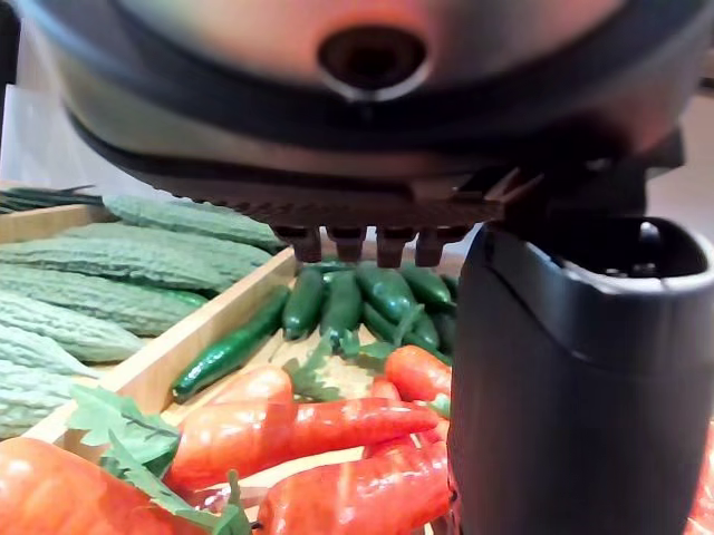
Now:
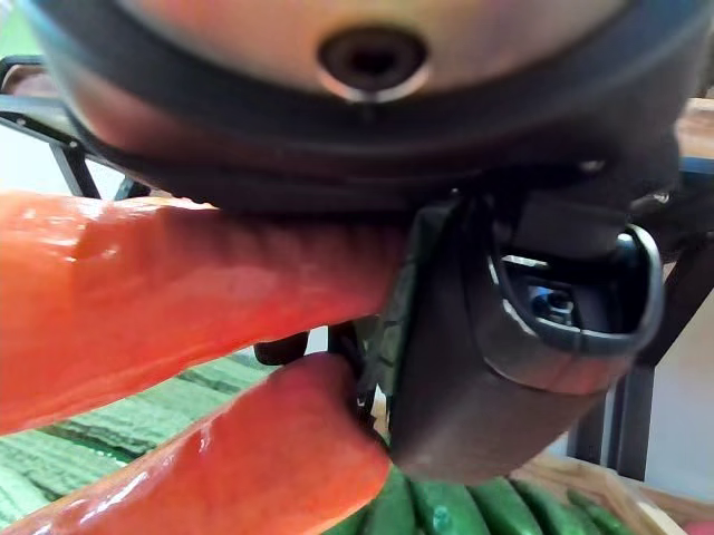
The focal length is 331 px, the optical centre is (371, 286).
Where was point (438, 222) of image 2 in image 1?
moved
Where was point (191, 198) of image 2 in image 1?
on the gripper
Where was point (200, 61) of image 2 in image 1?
on the gripper
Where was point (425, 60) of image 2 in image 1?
on the gripper
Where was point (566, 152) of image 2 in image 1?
on the gripper
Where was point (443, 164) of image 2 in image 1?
on the gripper
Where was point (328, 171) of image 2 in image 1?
on the gripper
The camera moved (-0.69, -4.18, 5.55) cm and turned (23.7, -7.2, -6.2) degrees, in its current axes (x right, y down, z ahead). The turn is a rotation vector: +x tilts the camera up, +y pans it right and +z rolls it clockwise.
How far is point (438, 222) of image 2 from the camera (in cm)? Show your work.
In image 1: it moved, so can't triangulate
Estimated depth ≈ 6.1 cm
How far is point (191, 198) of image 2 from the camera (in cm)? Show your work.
In image 1: it moves with the camera, so can't triangulate
Estimated depth ≈ 6.0 cm
